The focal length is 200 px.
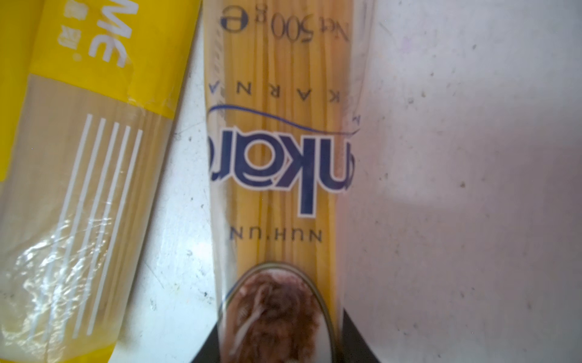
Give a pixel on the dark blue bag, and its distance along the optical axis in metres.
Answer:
[276,157], 0.061 metres

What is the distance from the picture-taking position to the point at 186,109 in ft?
0.412

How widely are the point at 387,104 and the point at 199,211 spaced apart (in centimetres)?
11.8

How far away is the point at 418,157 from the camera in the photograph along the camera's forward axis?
0.332 ft

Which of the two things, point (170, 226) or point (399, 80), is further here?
point (170, 226)

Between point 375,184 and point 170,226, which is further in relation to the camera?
point 170,226

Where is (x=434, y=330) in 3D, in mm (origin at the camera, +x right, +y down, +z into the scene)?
(77, 69, 101)

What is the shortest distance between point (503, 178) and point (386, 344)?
9.5 cm

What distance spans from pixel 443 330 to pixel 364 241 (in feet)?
0.177

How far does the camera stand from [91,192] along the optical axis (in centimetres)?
10.6

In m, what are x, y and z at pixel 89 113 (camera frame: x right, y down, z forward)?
(-0.096, -0.032, 0.103)

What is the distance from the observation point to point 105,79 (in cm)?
10.3

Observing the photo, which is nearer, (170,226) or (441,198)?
(441,198)

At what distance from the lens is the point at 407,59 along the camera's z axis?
0.333 feet

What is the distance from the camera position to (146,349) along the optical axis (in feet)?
0.432

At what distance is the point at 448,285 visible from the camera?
99 millimetres

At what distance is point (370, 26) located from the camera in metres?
0.104

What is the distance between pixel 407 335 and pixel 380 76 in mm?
124
